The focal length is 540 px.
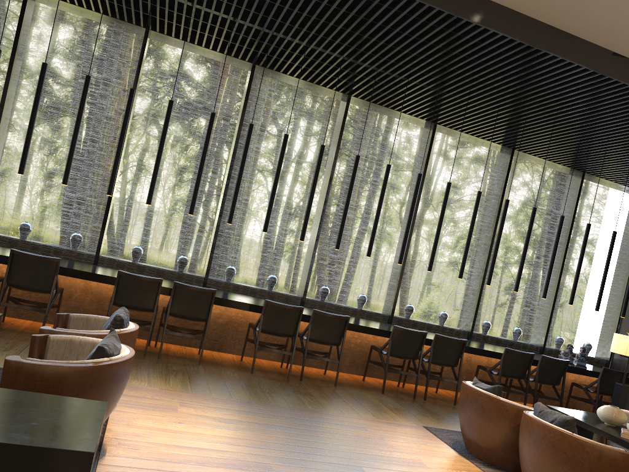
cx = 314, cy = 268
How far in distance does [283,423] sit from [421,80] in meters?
4.89

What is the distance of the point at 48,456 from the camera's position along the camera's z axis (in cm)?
186

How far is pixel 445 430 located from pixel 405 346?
141 centimetres

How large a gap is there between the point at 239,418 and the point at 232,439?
49 cm

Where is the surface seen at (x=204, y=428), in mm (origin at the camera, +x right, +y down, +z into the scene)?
(-794, 1155, 3917)

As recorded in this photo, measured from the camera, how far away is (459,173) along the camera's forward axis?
8.93 metres

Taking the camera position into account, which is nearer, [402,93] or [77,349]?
[77,349]

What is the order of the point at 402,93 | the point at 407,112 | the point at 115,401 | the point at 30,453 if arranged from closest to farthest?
the point at 30,453, the point at 115,401, the point at 402,93, the point at 407,112

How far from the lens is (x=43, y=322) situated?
17.7 feet

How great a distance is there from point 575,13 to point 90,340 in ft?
16.8

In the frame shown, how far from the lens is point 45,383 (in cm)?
267

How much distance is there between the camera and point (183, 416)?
13.4 feet

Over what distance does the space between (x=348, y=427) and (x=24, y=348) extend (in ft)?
9.89

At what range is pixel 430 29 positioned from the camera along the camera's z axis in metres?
5.68

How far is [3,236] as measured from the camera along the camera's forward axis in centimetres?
712

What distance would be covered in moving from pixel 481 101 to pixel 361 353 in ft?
12.2

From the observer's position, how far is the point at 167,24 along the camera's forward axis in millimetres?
7417

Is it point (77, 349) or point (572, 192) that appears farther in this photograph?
point (572, 192)

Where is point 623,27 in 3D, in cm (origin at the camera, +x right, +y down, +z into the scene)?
(295, -230, 519)

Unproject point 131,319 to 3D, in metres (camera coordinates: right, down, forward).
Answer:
(-2.04, 0.57, 6.05)

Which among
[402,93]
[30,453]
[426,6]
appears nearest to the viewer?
[30,453]

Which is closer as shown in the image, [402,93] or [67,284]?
[67,284]

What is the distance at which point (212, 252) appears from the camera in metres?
7.83
